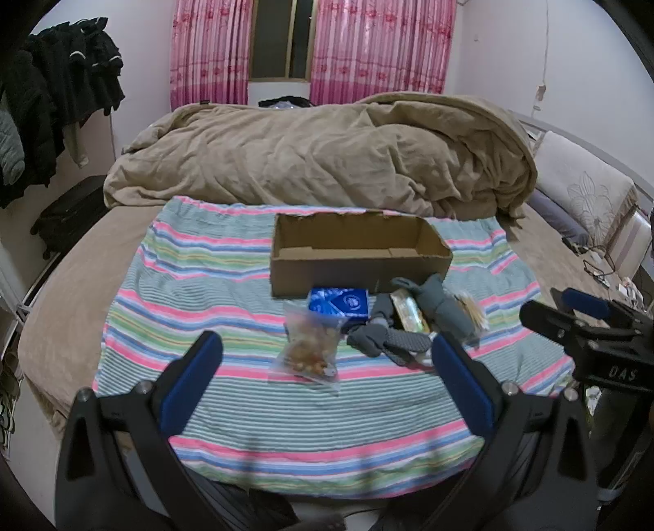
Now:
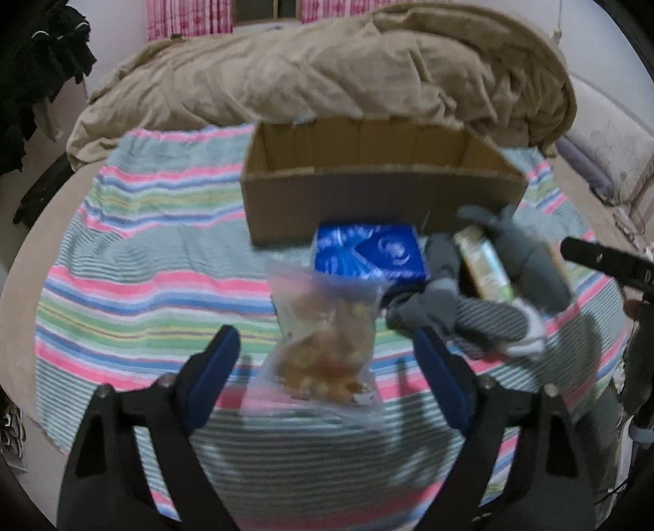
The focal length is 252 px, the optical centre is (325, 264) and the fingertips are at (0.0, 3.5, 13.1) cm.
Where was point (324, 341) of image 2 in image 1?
[311, 345]
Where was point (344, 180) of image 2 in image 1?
[327, 264]
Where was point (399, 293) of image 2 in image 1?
[354, 325]
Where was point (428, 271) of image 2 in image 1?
[370, 314]
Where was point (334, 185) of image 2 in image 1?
[321, 265]
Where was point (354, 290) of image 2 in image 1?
[327, 321]
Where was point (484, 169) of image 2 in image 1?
[416, 252]
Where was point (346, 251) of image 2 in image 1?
[325, 302]
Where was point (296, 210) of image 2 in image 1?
[300, 278]
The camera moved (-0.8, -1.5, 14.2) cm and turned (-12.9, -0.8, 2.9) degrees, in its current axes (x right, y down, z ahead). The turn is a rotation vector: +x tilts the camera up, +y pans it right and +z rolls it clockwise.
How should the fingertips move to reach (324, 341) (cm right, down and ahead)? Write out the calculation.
In image 1: (311, 345)
Lens distortion: small
Without the rotation = (311, 345) rotated by (12.9, 0.8, -2.9) degrees = (318, 286)
Shift in y = 286 - 341 = -55 px
Pixels from centre = 286 - 264 = 22 px
Depth = (focal length * move down - pixels from centre * move ahead) / shift = (252 * (-1.5) - 22 * 14.2) / (-55) = (-378 - 312.4) / (-55) = -690.4 / (-55) = 12.6 cm
Right of the camera ≈ -0.1 cm
Down from the camera ≈ 4.0 cm
Offset = (right, down, depth) - fingertips = (-0.1, 4.0, 12.6) - (0.0, 3.5, 13.1) = (-0.1, 0.5, -0.5) cm
If I closed now, would that point be between the fingertips? yes
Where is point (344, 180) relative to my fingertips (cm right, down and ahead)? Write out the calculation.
In image 1: (327, 264)
Lens distortion: too large to triangulate
Estimated depth ≈ 15.6 cm
Right of the camera ≈ 1.3 cm
Down from the camera ≈ -5.5 cm
Offset = (right, down, depth) - fingertips = (1.3, -5.5, 15.6) - (0.0, 3.5, 13.1) = (1.3, -9.0, 2.5) cm
If I closed now, would that point be between the fingertips? no
